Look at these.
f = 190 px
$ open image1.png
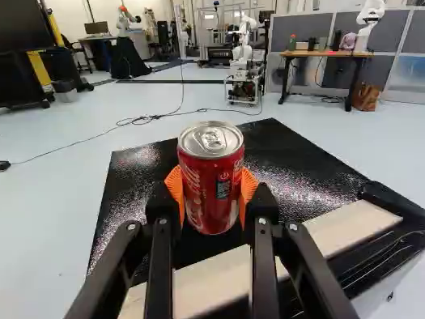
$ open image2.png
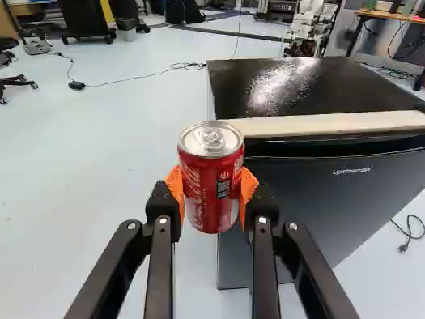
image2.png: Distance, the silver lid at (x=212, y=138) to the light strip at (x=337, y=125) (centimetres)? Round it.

29 cm

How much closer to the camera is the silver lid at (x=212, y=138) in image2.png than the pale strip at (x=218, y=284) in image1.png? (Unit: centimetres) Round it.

5 cm

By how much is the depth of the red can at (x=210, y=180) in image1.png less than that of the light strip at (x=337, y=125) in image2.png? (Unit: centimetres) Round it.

19 cm

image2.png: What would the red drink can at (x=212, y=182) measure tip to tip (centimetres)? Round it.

12 cm

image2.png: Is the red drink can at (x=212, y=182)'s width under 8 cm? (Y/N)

Y

